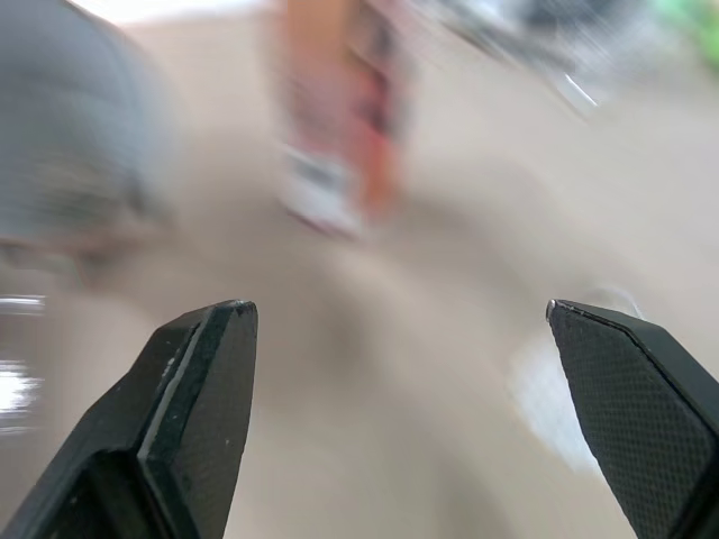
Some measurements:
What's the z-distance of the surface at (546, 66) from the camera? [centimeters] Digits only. 44.7
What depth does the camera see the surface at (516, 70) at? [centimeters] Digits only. 45.7
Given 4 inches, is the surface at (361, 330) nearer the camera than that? no
